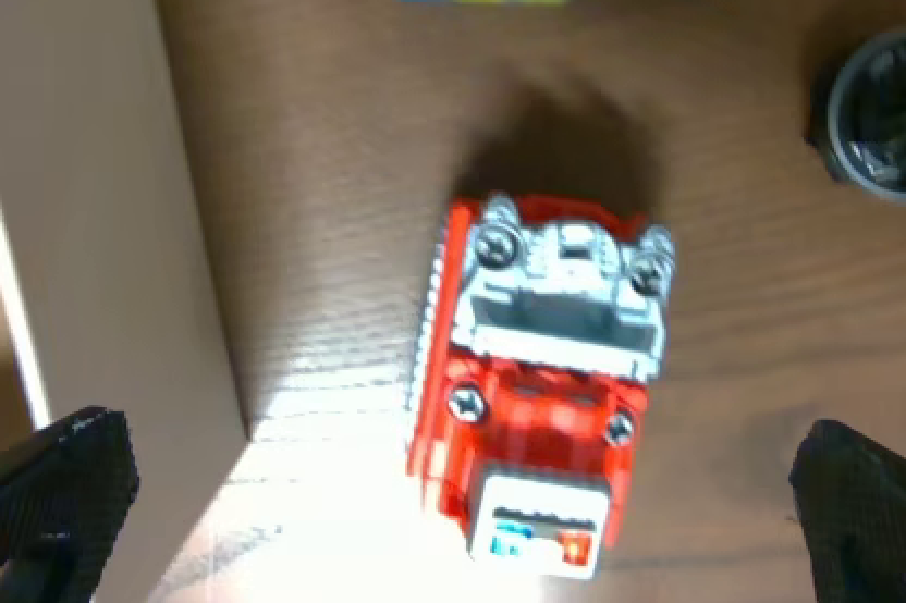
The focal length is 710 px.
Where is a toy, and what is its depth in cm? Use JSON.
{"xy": [541, 338], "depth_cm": 17.7}
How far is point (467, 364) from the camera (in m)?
0.185
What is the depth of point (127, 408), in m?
0.169
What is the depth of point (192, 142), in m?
0.235
